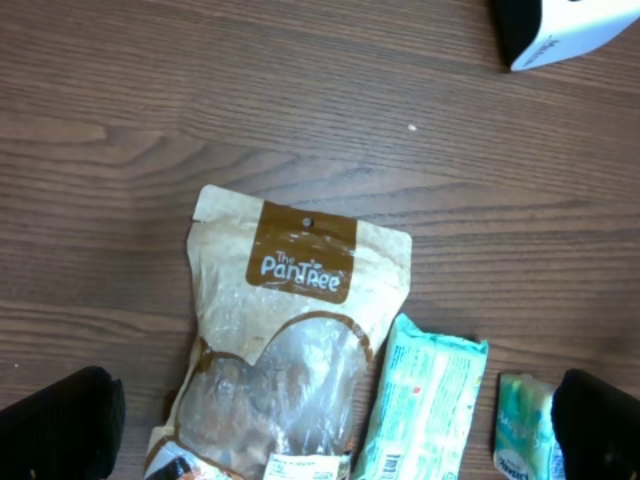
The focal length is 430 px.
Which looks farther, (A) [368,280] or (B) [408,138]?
(B) [408,138]

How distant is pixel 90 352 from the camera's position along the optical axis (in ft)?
0.962

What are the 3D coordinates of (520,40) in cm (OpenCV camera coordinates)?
(14.5, -14.4, 30.8)

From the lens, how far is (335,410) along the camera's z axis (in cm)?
29.2

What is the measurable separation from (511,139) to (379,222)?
128 millimetres

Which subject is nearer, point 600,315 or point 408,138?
point 408,138

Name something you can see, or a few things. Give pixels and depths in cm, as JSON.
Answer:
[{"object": "brown snack pouch", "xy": [295, 332], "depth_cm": 28.3}]

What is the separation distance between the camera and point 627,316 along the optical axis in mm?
360

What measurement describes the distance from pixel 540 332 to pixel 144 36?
37.3 centimetres

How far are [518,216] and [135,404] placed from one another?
318mm

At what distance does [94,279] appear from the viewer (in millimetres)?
294

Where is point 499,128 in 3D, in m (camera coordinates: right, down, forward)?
(0.142, -0.088, 0.341)

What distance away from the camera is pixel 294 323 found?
28.3 cm

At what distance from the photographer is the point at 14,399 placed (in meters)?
0.286

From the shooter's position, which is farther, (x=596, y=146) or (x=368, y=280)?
(x=596, y=146)

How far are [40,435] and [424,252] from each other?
29.0cm

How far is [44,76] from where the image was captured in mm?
289

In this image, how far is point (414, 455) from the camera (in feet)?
1.004
